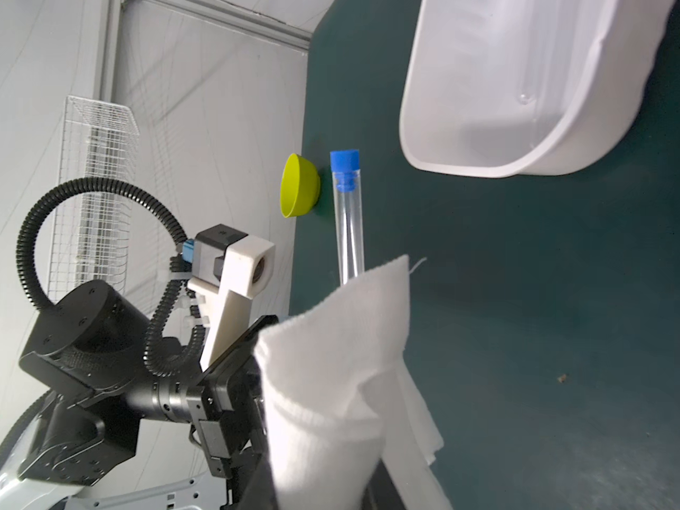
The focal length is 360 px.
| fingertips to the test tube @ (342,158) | 12.5cm. |
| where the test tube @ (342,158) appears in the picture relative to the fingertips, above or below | Above. |
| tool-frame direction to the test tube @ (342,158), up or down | Up. |
